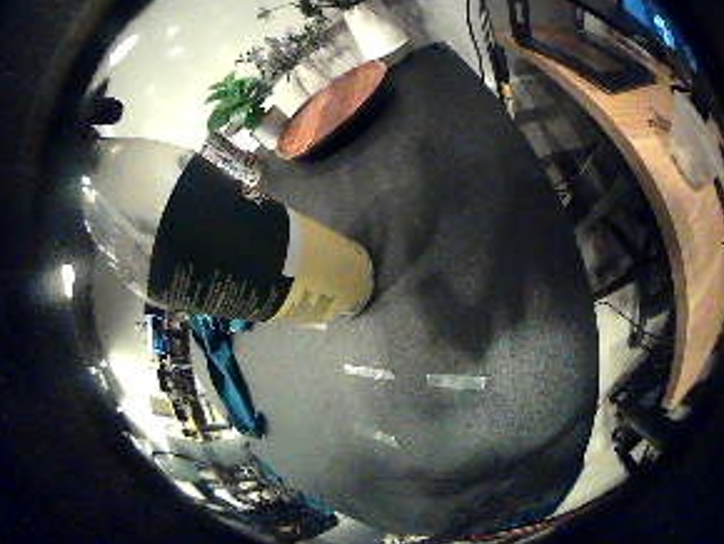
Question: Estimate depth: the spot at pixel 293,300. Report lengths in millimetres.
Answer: 109 mm

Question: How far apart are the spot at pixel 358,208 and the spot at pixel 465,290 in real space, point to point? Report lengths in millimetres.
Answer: 140 mm

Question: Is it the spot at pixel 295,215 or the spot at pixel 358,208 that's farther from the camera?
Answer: The spot at pixel 358,208

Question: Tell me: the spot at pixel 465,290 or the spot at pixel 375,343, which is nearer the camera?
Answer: The spot at pixel 465,290

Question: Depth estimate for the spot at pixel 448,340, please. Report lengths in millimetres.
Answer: 127 mm

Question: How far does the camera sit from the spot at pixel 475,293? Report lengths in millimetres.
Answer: 120 mm

